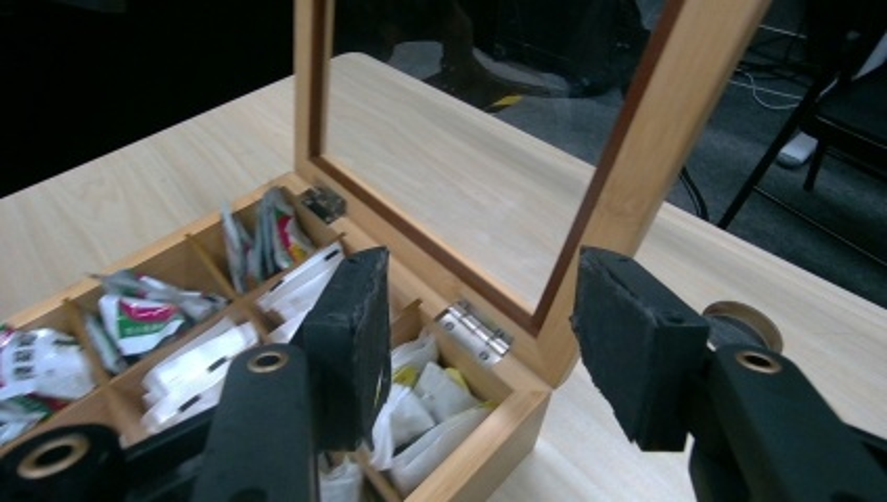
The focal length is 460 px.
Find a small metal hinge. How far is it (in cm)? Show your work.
Pixel: (478, 335)
Edges: (450, 307), (503, 357)
Span in pixels = sqrt((503 - 450)**2 + (357 - 307)**2) = 73 px
Real span ~ 3.7 cm
Distance = focal length * real span / span in pixels = 460 * 3.7 / 73 = 23.3 cm
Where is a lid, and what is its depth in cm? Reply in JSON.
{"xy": [496, 201], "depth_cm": 21.2}
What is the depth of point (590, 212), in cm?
16.8
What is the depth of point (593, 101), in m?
0.163
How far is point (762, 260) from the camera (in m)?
0.347
